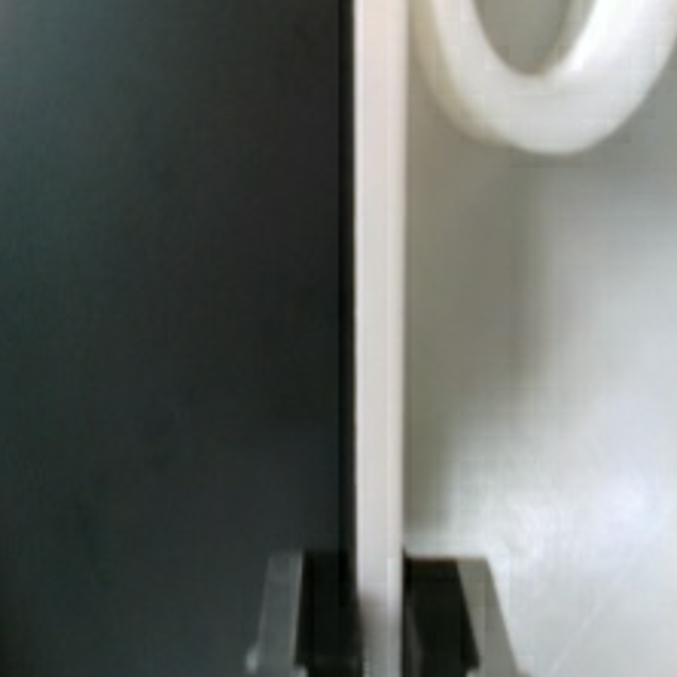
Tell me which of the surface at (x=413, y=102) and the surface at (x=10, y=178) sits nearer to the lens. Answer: The surface at (x=413, y=102) is closer.
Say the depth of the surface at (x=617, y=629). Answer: That's 87 millimeters.
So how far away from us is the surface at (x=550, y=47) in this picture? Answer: I'd say 82 millimeters.
